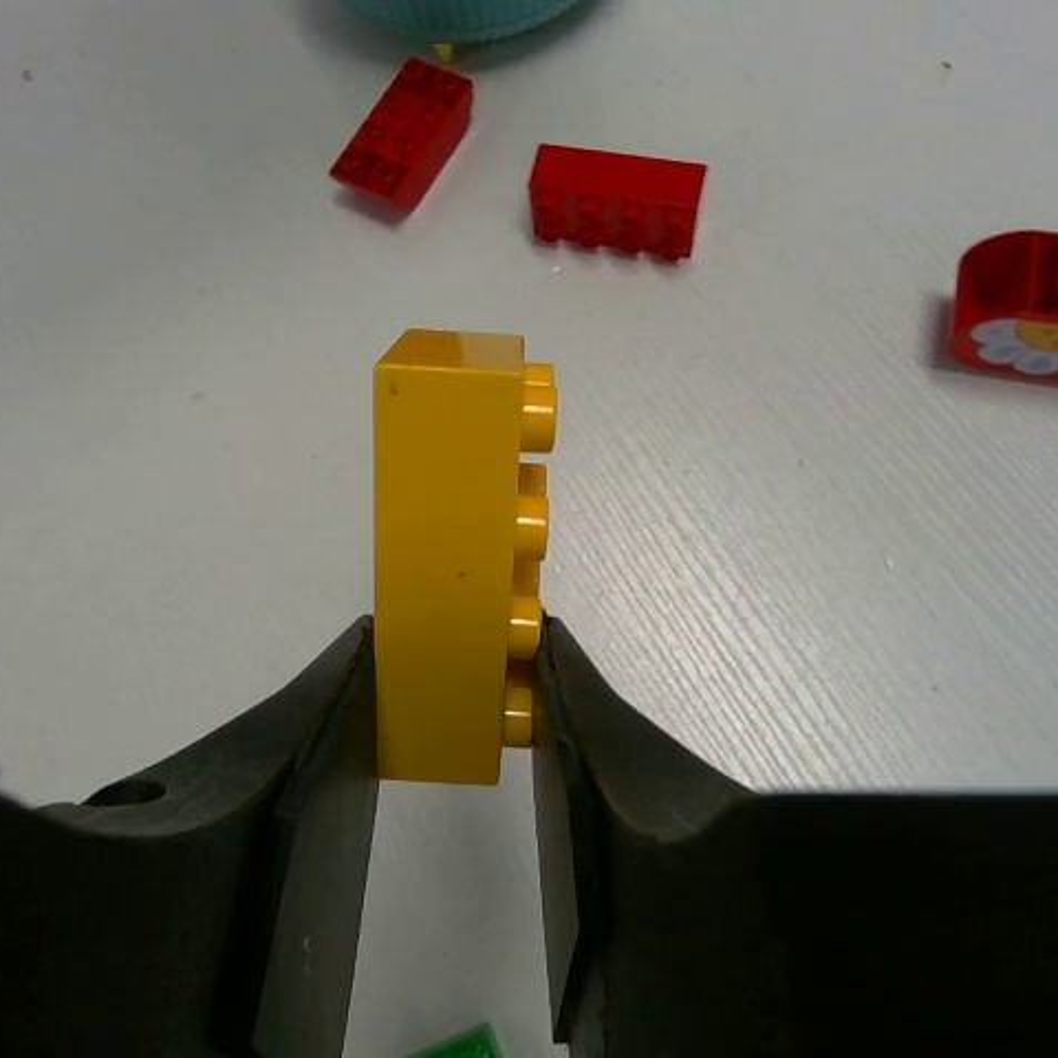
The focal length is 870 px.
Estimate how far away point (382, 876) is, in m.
0.287
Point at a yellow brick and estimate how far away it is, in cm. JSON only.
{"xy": [463, 406], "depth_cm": 11.2}
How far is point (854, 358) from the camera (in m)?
0.317
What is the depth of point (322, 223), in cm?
36.1
